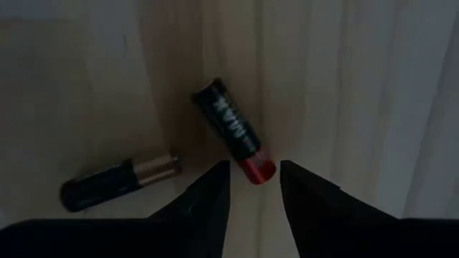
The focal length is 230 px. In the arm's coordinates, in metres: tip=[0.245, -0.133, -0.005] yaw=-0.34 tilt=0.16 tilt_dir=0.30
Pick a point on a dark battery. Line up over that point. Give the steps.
Dark battery: pixel (234, 132)
Spot straight below the gripper: (254, 169)
Error right in the picture: about -0.010 m
Error up in the picture: about 0.021 m
Picture right, in the arm's axes = (cos(yaw), sin(yaw)) = (cos(-0.34), sin(-0.34)) = (0.943, -0.333)
Picture up, in the arm's axes = (-sin(yaw), cos(yaw)) = (0.333, 0.943)
Move = error right * picture right + error up * picture up = -0.010 * (0.943, -0.333) + 0.021 * (0.333, 0.943) = (-0.002, 0.023) m
New position = tip + move = (0.245, -0.133) + (-0.002, 0.023) = (0.243, -0.110) m
Length of the move = sqrt((-0.002)^2 + 0.023^2) = 0.023 m
Lined up already (within 0.02 m)? 0.023 >= 0.02, so no
